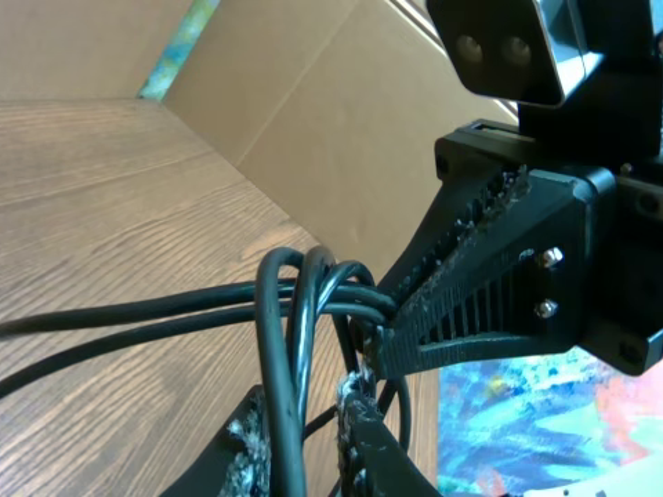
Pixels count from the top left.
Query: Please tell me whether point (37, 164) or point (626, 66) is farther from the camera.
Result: Point (37, 164)
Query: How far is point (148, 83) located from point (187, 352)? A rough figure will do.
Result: 614mm
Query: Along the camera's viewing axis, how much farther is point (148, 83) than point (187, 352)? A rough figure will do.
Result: 373mm
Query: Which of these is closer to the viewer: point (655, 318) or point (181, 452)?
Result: Point (655, 318)
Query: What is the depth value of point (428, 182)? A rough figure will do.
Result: 847mm
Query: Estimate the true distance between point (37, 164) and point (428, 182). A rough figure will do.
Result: 628mm
